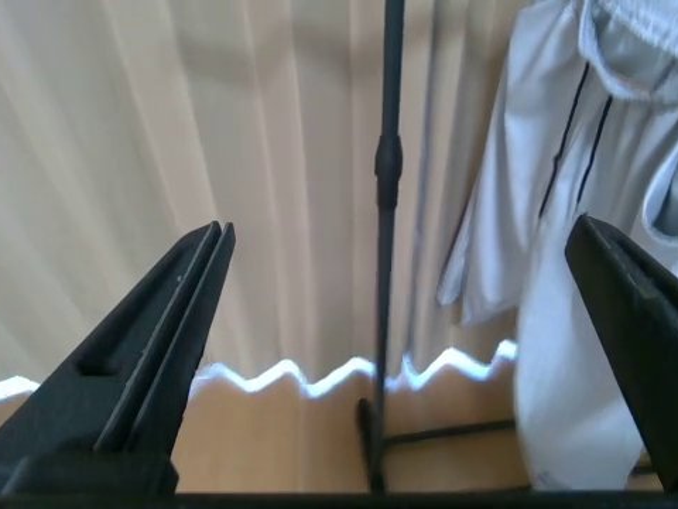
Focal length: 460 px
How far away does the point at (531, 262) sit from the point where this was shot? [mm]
roughly 659 mm

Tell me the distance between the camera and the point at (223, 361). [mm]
roughly 1234 mm

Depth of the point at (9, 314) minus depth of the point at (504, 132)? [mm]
roughly 416 mm

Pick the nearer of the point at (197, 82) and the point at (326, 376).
the point at (197, 82)

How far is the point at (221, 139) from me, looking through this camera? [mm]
roughly 802 mm

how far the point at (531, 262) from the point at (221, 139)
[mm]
roughly 546 mm

